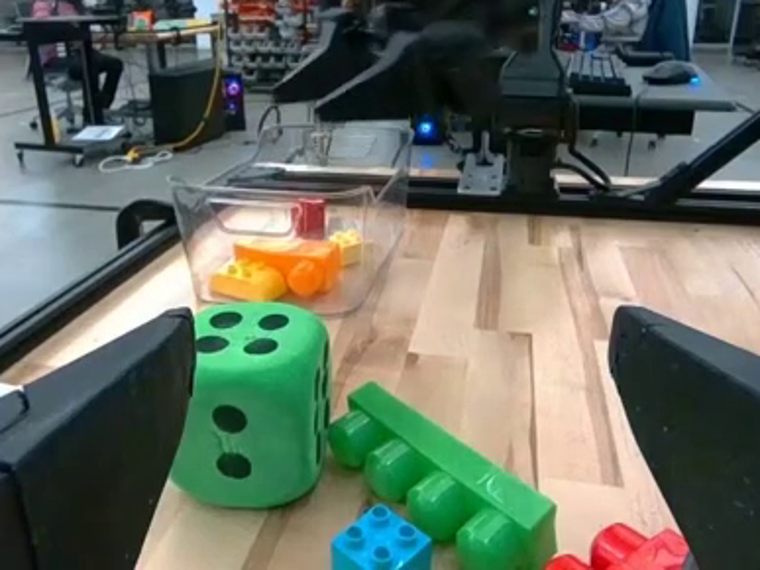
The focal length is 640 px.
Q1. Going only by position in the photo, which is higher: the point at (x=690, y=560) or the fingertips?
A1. the fingertips

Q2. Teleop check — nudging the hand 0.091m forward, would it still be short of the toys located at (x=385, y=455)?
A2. yes

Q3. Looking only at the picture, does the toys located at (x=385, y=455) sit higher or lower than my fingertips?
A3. lower

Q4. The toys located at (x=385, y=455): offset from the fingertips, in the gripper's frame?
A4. right 0.006m, down 0.162m, forward 0.163m

